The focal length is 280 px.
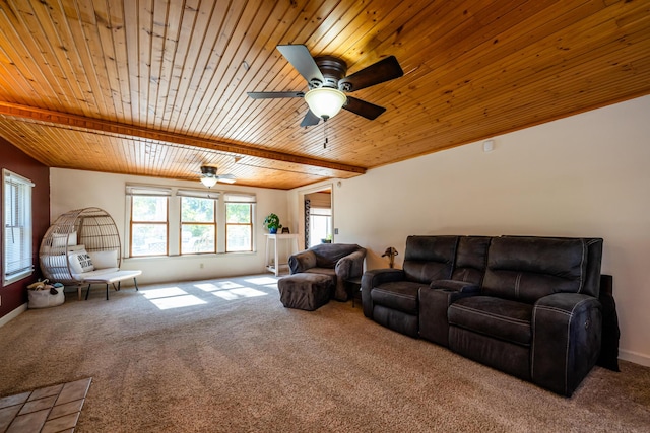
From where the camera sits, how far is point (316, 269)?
4.96m

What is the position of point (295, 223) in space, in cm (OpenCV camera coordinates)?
(-83, 20, 763)

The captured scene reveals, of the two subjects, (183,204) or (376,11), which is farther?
(183,204)

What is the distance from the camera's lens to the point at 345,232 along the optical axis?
226 inches

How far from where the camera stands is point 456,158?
12.6 ft

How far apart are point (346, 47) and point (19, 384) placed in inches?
137

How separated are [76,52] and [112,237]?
16.1 feet

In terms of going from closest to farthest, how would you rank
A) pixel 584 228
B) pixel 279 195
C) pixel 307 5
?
pixel 307 5 < pixel 584 228 < pixel 279 195

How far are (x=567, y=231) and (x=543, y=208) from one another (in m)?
0.32

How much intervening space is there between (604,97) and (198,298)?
18.7ft

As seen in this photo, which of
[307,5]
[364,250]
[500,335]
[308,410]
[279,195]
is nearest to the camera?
[307,5]

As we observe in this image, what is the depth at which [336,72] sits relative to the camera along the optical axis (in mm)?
1956

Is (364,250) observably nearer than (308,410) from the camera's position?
No

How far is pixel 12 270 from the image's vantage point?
3744mm

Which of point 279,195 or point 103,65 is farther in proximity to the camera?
point 279,195

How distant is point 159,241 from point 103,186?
1549 mm

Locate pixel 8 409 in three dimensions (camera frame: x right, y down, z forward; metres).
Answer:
(-2.11, 1.29, 1.84)

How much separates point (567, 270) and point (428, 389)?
5.41ft

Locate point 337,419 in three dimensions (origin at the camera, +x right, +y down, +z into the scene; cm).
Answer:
(8, 128, 174)

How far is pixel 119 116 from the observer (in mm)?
2863

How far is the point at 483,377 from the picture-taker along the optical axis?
222 centimetres

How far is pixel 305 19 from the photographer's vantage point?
62.3 inches

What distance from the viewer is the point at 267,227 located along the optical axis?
24.3 feet
